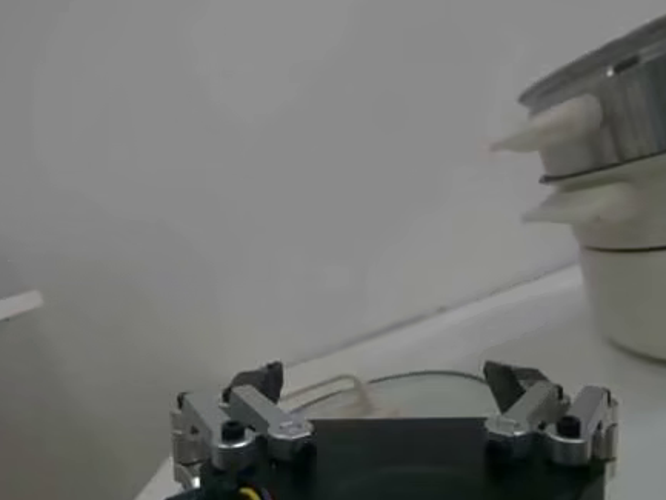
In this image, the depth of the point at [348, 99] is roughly 0.700 m.
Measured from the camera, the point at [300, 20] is 0.693 m away.
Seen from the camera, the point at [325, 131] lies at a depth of 0.708 m.
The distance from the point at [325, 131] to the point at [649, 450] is 0.550 m.
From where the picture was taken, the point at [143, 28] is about 0.707 m away.
